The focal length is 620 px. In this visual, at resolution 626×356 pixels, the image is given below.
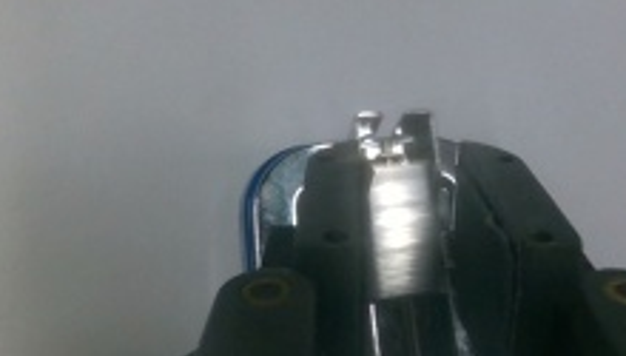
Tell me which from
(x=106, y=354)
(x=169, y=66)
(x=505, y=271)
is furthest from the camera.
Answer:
(x=169, y=66)

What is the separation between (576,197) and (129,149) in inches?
4.28

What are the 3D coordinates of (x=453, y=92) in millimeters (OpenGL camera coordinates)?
(36, 22, -157)

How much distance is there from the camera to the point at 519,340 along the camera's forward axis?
74 millimetres

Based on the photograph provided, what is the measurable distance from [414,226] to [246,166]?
0.207 feet

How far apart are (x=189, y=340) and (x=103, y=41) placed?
7.7cm

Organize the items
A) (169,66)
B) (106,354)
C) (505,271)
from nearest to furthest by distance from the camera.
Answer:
(505,271)
(106,354)
(169,66)

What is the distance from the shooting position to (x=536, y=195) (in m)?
0.083

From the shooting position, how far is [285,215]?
0.371 feet

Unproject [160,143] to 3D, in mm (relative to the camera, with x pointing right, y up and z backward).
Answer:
(-36, 8, -149)

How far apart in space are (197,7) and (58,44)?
0.116 ft

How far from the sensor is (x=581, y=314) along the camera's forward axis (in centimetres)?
6.7

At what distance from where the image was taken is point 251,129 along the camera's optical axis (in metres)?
0.151

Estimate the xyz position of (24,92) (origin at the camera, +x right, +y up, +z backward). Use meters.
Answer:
(-0.069, 0.021, -0.152)

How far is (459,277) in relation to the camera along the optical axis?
89 mm

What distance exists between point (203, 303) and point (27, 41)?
0.079 meters

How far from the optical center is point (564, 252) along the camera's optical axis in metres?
0.072

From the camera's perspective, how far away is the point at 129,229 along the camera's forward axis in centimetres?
14.2

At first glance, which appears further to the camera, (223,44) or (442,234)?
(223,44)

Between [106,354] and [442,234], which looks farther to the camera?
[106,354]

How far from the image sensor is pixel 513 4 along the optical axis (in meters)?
0.166

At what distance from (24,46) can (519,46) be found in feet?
0.416
